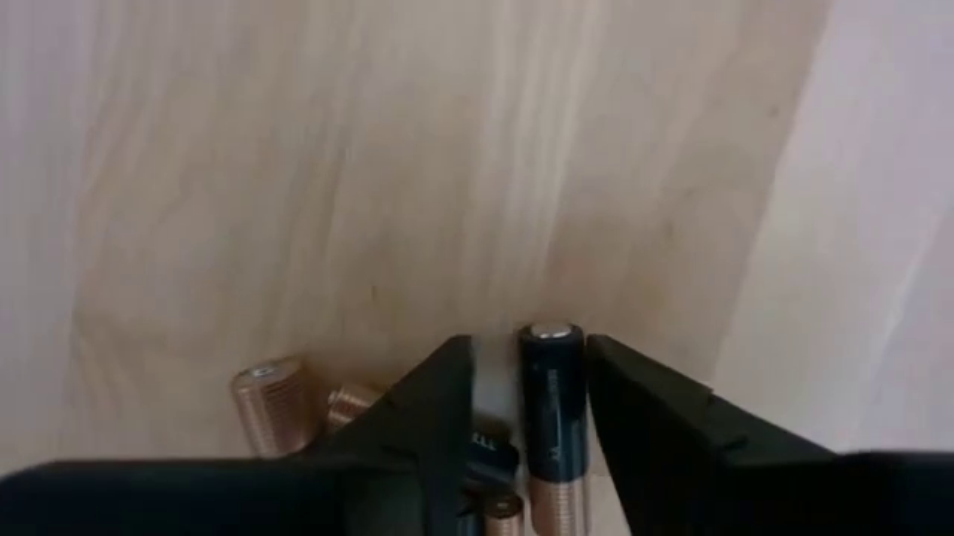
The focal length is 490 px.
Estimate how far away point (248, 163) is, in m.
0.084
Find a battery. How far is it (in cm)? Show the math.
Pixel: (552, 341)
Edges: (525, 431), (586, 428)
Apparent size = sqrt((586 - 525)^2 + (431 - 428)^2) = 61 px
True size ≈ 1.2 cm
Depth = focal length * true size / apparent size = 490 * 1.2 / 61 = 9.6 cm
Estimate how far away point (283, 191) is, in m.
0.086
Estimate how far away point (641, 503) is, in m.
0.074
